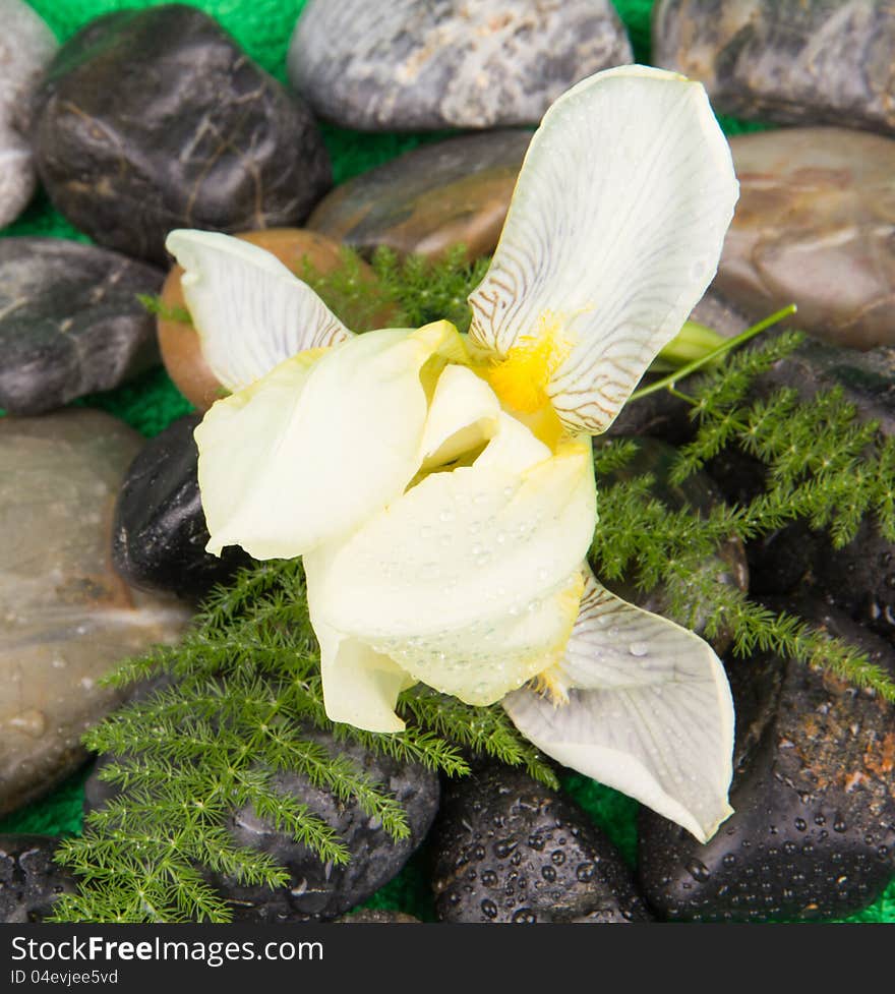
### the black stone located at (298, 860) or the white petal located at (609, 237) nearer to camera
white petal

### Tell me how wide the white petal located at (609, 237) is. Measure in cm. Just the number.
2.8

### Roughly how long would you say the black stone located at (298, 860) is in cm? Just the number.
5.5

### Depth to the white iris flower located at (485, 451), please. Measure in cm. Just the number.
19.6

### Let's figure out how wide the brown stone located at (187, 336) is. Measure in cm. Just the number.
3.7

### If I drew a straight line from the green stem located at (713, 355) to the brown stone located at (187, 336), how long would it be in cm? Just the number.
9.2

